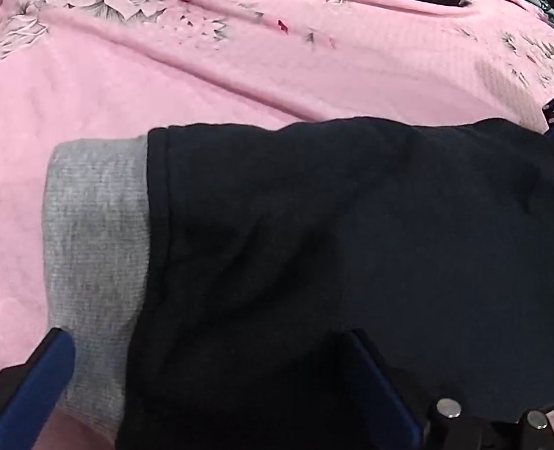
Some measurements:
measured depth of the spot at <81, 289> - 0.10 m.
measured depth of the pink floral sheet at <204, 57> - 0.22 m.
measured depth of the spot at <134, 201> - 0.12 m.
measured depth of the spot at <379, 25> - 0.29 m.
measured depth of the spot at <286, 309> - 0.12 m.
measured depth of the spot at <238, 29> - 0.25 m.
